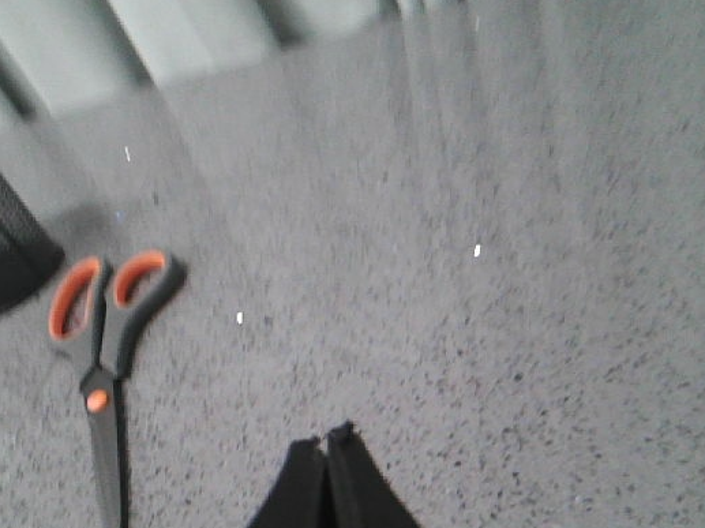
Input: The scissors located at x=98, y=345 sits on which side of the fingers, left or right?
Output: left
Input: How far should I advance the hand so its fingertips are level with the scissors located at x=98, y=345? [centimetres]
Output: 21.9
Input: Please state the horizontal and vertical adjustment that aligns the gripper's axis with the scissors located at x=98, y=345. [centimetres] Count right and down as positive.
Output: [-11.6, 7.0]
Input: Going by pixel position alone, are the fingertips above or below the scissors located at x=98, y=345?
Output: below
